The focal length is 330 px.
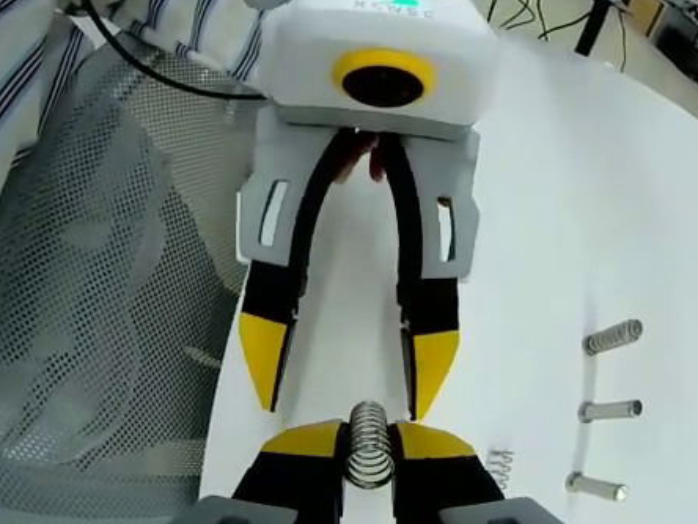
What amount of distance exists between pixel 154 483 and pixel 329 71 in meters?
0.260

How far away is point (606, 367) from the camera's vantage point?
0.196 m

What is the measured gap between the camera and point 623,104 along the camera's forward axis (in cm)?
33.8

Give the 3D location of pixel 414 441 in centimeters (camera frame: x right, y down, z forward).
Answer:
(2.0, 5.5, 9.1)

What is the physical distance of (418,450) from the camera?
0.084 metres

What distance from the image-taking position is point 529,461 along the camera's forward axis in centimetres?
17.4

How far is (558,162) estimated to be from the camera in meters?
0.280

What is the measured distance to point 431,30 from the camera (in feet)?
0.206

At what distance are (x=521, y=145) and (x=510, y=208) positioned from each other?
3.40 inches

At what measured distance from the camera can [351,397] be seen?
0.203 m

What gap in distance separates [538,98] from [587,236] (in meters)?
0.198

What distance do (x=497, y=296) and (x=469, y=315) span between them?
2.8 centimetres

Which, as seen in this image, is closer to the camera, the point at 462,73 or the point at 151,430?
the point at 462,73

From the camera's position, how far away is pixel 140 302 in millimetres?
200

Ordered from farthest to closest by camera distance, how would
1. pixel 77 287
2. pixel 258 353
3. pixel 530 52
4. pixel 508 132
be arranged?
pixel 530 52
pixel 508 132
pixel 77 287
pixel 258 353

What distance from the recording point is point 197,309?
9.59 inches

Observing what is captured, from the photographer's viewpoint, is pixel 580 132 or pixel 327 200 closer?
pixel 327 200

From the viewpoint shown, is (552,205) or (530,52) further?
(530,52)

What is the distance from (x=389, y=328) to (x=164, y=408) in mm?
178

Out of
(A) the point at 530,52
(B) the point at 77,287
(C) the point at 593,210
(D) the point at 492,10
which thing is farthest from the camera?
(D) the point at 492,10

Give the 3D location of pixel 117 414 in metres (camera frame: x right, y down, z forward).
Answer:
(-0.159, 0.100, 0.168)

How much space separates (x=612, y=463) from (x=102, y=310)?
387 millimetres

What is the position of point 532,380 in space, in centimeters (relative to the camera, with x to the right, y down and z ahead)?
(12.9, 8.2, 19.9)
